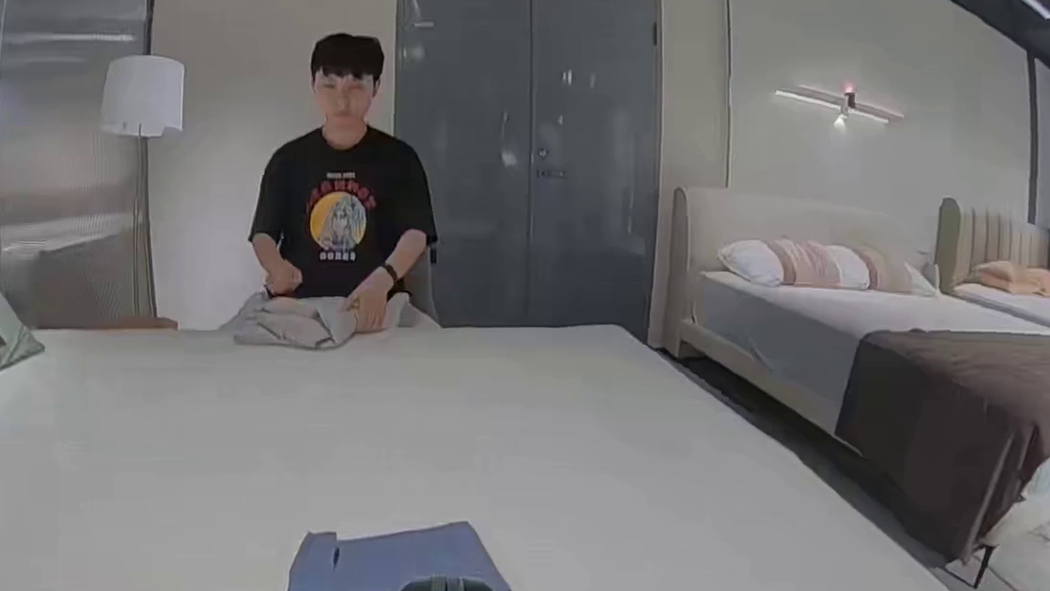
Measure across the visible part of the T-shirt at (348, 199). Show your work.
Real span ≈ 46.2 cm
Edges: (277, 243), (417, 158)
Span in the image = sqrt((417 - 277)^2 + (243 - 158)^2) = 164 px
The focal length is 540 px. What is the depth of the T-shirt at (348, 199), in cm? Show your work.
Distance = focal length * real span / span in the image = 540 * 46.2 / 164 = 152.1 cm
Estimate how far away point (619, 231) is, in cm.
287.3
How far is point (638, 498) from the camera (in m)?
0.575
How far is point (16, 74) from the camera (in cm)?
141.2
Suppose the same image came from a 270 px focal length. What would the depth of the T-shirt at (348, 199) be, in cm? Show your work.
Distance = focal length * real span / span in the image = 270 * 46.2 / 164 = 76.1 cm
